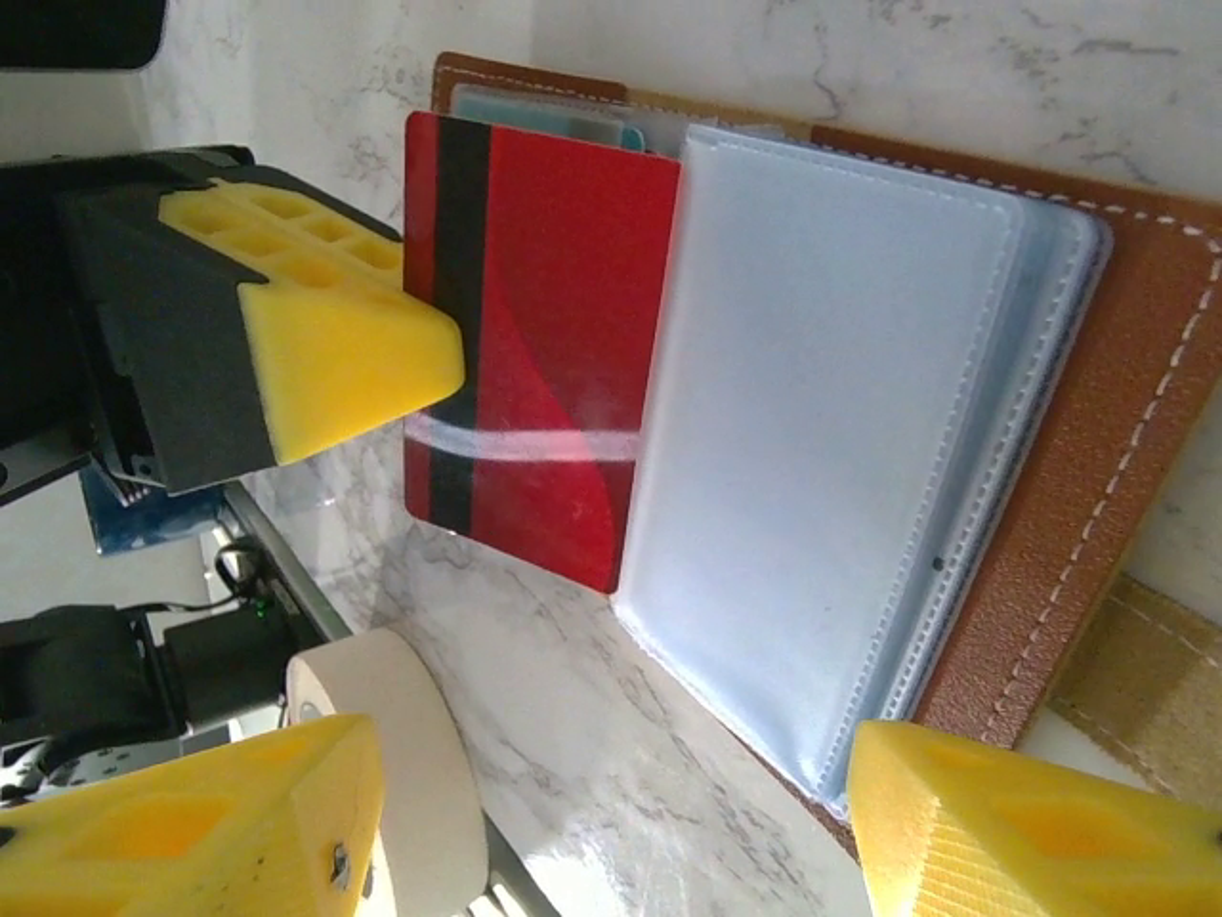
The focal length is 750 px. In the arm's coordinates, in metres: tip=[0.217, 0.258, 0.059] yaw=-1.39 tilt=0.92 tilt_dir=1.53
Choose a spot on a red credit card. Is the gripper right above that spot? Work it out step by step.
Red credit card: at (537, 234)
Going straight down, the gripper lands at: (811, 661)
Error right in the picture ≈ -0.051 m
Error up in the picture ≈ 0.064 m
Picture right, in the arm's axes = (cos(yaw), sin(yaw)) = (cos(-1.39), sin(-1.39)) = (0.180, -0.984)
Picture up, in the arm's axes = (-sin(yaw), cos(yaw)) = (0.984, 0.180)
Move = error right × picture right + error up × picture up = -0.051 × (0.180, -0.984) + 0.064 × (0.984, 0.180) = (0.054, 0.062) m
New position = tip + move = (0.217, 0.258) + (0.054, 0.062) = (0.271, 0.320) m
Distance to move = √(0.054² + 0.062²) = 0.082 m
Lined up (within 0.02 m)? 0.082 ≥ 0.02, so no
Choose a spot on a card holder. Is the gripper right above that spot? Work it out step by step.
Card holder: at (867, 329)
Going straight down, the gripper lands at: (811, 661)
Error right in the picture ≈ 0.006 m
Error up in the picture ≈ 0.051 m
Picture right, in the arm's axes = (cos(yaw), sin(yaw)) = (cos(-1.39), sin(-1.39)) = (0.180, -0.984)
Picture up, in the arm's axes = (-sin(yaw), cos(yaw)) = (0.984, 0.180)
Move = error right × picture right + error up × picture up = 0.006 × (0.180, -0.984) + 0.051 × (0.984, 0.180) = (0.051, 0.003) m
New position = tip + move = (0.217, 0.258) + (0.051, 0.003) = (0.268, 0.261) m
Distance to move = √(0.051² + 0.003²) = 0.051 m
Lined up (within 0.02 m)? 0.051 ≥ 0.02, so no
